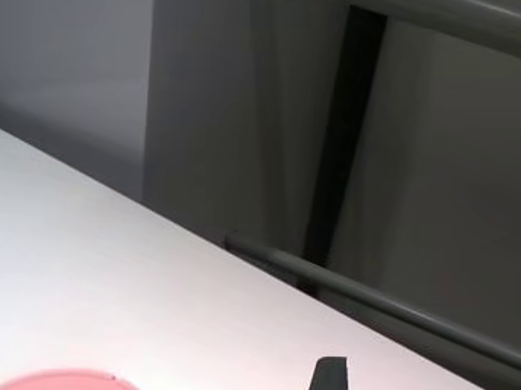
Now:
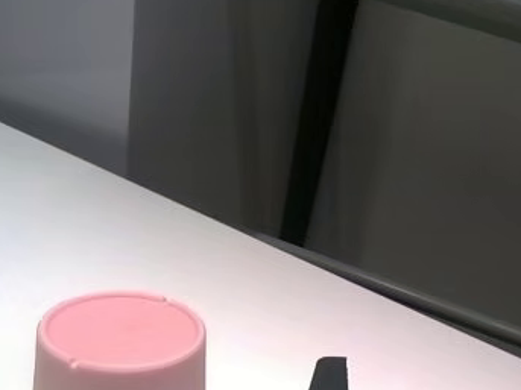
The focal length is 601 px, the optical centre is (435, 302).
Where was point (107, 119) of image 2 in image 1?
[121, 134]
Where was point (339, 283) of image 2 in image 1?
[341, 320]
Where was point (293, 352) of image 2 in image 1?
out of view
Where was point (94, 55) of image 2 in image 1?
[111, 76]
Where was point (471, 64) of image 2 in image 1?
[497, 82]
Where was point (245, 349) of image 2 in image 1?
out of view
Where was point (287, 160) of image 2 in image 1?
[311, 174]
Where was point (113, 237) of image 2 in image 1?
[112, 269]
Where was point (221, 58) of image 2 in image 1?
[240, 76]
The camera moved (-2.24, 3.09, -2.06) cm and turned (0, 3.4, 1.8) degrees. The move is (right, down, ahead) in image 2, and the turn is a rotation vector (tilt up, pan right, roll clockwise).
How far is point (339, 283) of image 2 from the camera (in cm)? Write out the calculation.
In image 1: (341, 320)
Lens distortion: small
With the camera's turn undone = (341, 320) rotated by (0, -3.4, -1.8) degrees = (305, 324)
Parallax in y = 324 - 283 = 41 px
Pixels from centre = 324 - 302 = 22 px
Depth = (focal length * move down - pixels from centre * move ahead) / parallax = (601 * 3.09 - 22 * (-2.06)) / 41 = (1857.09 - (-45.32)) / 41 = 1902.41 / 41 = 46.4 cm
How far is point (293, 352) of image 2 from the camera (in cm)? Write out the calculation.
In image 1: out of view, so can't triangulate
Depth ~ 37.0 cm
